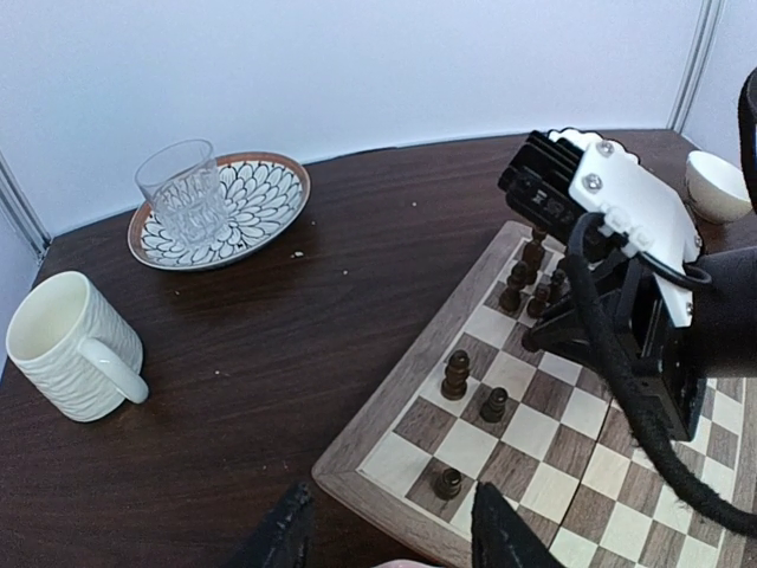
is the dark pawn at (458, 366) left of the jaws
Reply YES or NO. NO.
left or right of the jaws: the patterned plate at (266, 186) Left.
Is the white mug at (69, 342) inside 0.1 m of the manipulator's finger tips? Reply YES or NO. NO.
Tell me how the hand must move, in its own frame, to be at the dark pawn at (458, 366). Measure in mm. 37 mm right, 43 mm down, 125 mm forward.
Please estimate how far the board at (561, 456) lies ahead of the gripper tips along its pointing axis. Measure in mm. 96 mm.
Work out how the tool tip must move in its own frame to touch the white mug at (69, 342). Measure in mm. 225 mm left, 31 mm down, 116 mm forward.
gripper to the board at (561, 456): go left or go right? Right.
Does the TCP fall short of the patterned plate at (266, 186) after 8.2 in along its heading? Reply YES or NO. YES.
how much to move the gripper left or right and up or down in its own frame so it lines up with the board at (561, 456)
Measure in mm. 104 mm right, 94 mm down.
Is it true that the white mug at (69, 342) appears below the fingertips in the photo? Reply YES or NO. NO.
